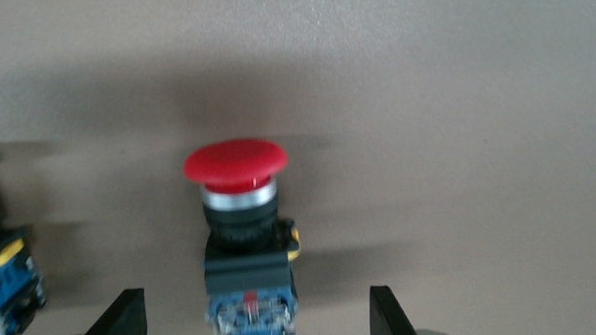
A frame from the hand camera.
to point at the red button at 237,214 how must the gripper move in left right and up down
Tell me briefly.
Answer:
I'd say 0.3 inches to the left and 1.5 inches up.
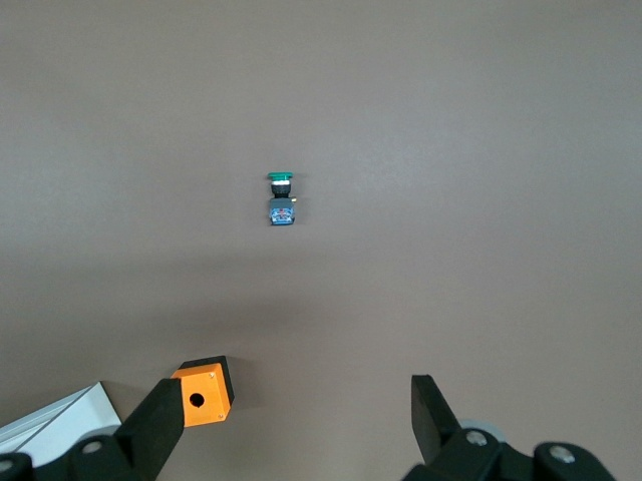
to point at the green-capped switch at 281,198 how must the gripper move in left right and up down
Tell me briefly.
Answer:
I'd say 1.9 inches to the left and 3.0 inches up.
